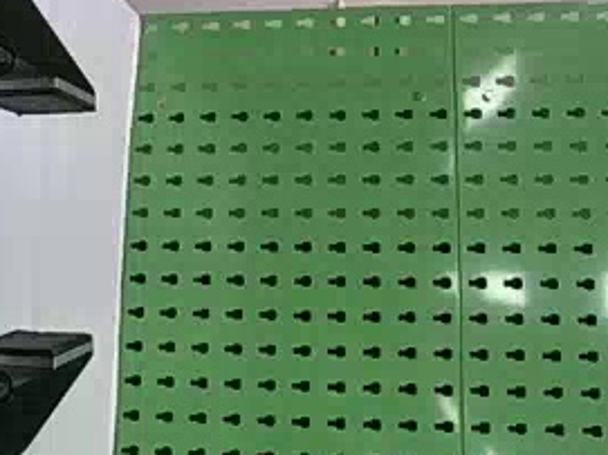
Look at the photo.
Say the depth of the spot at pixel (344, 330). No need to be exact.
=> 698 mm
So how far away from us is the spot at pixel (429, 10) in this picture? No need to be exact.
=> 741 mm
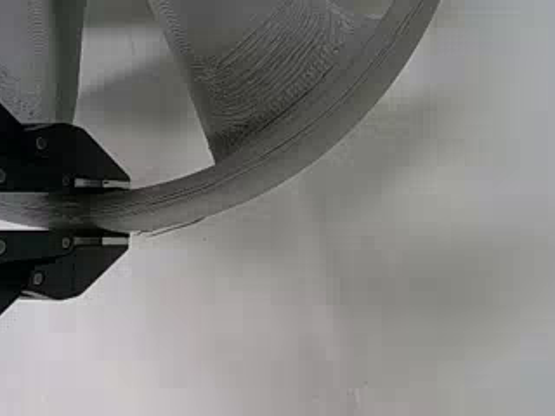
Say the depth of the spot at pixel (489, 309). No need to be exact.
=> 250 mm
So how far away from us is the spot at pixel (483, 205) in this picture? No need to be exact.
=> 255 mm
